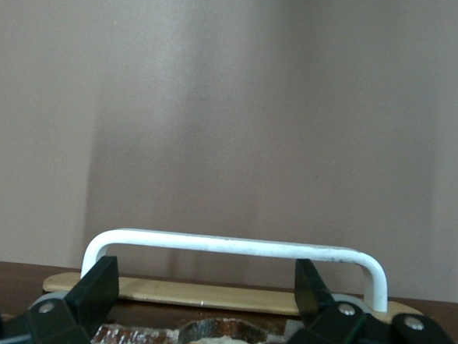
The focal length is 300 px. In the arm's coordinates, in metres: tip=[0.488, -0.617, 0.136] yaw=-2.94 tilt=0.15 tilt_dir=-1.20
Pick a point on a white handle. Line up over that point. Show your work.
White handle: at (375, 281)
Where the gripper would land: (219, 229)
Error right in the image ≈ 0.087 m
Error up in the image ≈ -0.003 m
Image right, in the arm's axes = (cos(yaw), sin(yaw)) = (cos(-2.94), sin(-2.94)) = (-0.980, -0.200)
Image up, in the arm's axes = (-sin(yaw), cos(yaw)) = (0.200, -0.980)
Move = error right × image right + error up × image up = 0.087 × (-0.980, -0.200) + (-0.003) × (0.200, -0.980) = (-0.086, -0.014) m
Goal = tip + move = (0.488, -0.617) + (-0.086, -0.014) = (0.402, -0.631) m
Distance to move = √((-0.086)² + (-0.014)²) = 0.087 m
Lined up before moving (within 0.02 m)? 0.087 ≥ 0.02, so no
